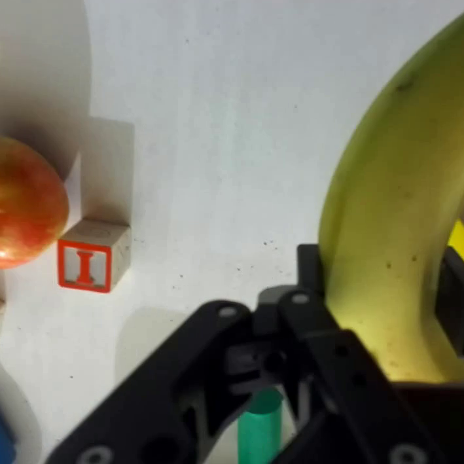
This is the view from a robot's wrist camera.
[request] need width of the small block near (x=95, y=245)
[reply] roughly 0.041 m
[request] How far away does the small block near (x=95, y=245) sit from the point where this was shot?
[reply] roughly 0.257 m
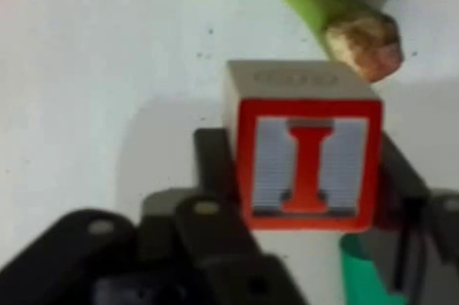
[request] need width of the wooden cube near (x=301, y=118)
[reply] roughly 0.032 m
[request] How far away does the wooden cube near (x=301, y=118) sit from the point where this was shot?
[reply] roughly 0.144 m
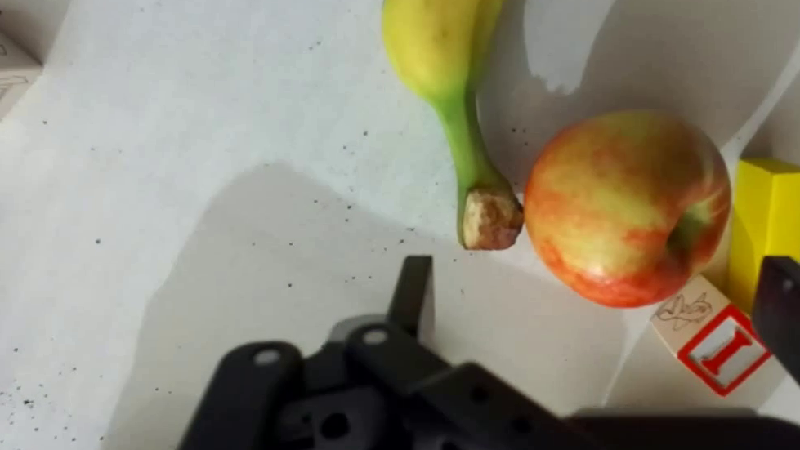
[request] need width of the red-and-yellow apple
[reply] roughly 0.067 m
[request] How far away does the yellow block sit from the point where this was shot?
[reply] roughly 0.218 m
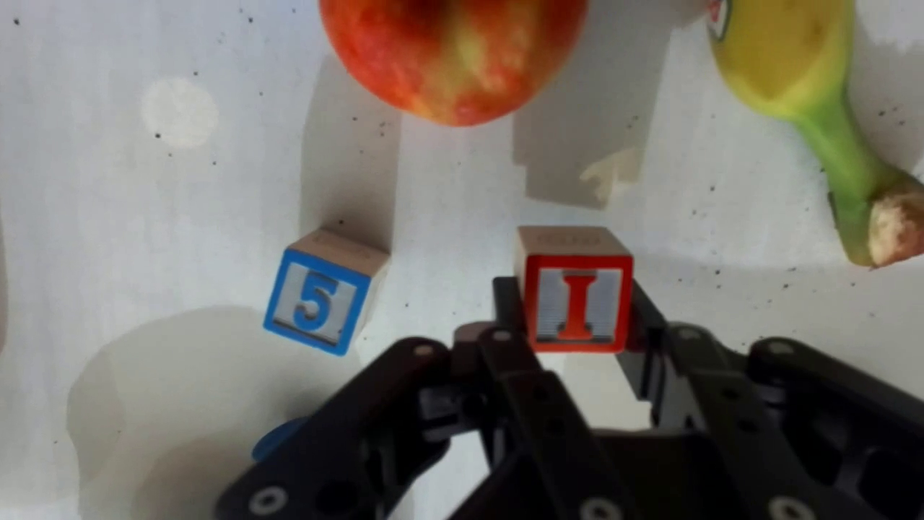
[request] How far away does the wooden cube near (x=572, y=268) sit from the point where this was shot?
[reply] roughly 0.145 m
